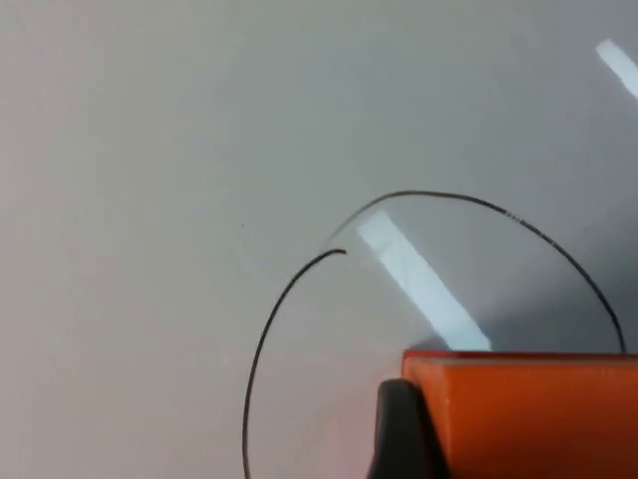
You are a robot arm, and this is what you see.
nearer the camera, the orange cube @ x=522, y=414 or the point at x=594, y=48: The orange cube @ x=522, y=414
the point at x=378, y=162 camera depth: 8.1 in
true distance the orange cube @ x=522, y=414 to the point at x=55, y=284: 5.8 in
